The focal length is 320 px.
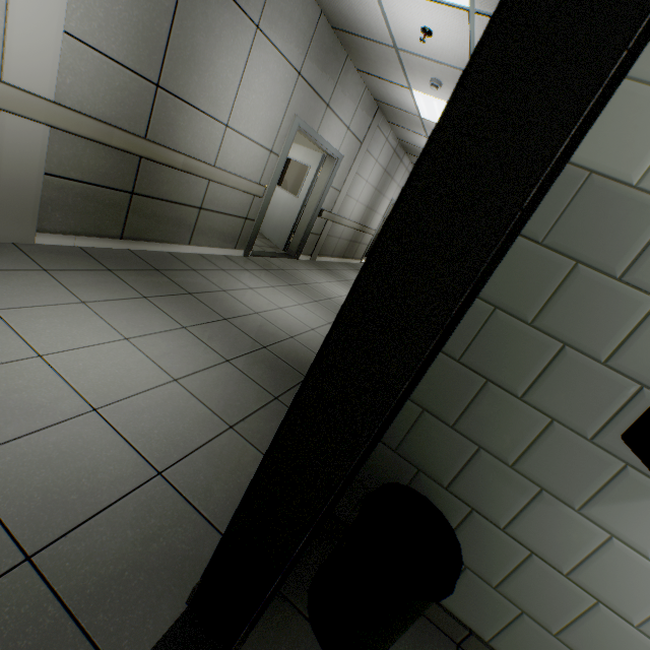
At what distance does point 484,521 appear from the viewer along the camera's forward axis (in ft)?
4.37

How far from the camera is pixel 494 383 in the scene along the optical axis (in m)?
1.24

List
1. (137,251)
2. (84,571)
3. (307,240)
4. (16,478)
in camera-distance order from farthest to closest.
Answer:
(307,240)
(137,251)
(16,478)
(84,571)

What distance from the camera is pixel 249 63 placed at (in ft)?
11.8

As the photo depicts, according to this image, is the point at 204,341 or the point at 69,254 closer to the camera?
the point at 204,341

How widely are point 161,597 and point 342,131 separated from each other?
21.3 ft

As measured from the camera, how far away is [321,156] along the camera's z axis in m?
6.22

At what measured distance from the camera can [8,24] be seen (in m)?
2.04

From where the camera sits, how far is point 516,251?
1145mm

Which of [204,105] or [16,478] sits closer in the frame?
[16,478]

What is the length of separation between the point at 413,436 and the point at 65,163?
338 cm

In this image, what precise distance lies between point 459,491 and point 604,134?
1362 mm

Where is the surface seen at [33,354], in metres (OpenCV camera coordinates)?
(-1.61, 0.17, 1.79)

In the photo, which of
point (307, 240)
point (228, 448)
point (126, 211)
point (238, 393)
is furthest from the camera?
point (307, 240)

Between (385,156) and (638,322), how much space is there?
26.3ft

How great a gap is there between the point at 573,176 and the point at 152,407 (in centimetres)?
216

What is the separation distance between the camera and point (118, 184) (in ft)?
10.3

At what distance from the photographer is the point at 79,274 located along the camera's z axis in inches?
106

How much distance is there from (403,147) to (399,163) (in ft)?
1.79

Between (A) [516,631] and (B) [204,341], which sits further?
(B) [204,341]

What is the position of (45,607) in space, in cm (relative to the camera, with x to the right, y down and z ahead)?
(-86, 87, 100)

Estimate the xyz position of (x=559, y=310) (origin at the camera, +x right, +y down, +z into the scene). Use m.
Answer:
(0.81, -0.05, 1.12)

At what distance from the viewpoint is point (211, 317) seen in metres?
3.06
